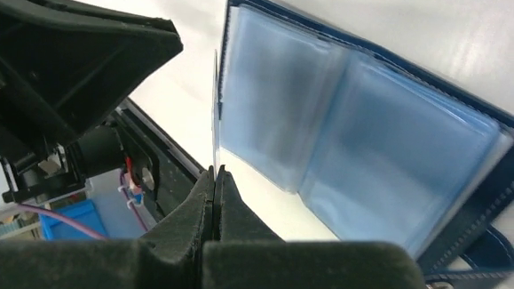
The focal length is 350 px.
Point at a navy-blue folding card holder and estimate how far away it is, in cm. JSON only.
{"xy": [399, 157], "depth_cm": 14.9}
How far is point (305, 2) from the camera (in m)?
0.177
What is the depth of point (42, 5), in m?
0.161
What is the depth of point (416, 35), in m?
0.138
